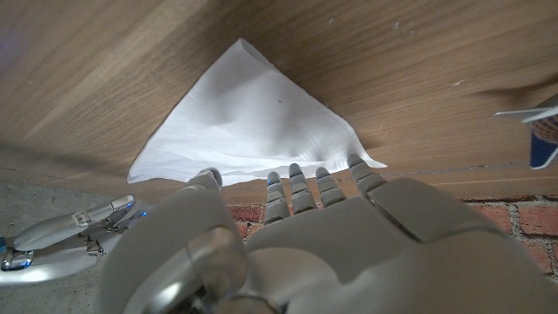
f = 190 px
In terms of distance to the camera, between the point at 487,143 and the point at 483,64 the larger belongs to the point at 487,143.
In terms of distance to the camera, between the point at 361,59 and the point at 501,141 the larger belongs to the point at 501,141.
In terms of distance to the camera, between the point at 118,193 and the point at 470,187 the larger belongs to the point at 118,193.
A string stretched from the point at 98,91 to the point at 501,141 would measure 15.2 inches.
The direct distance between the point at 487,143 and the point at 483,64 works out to 5.6 inches.
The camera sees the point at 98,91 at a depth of 6.2 inches.
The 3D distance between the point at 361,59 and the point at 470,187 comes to 16.9 inches.
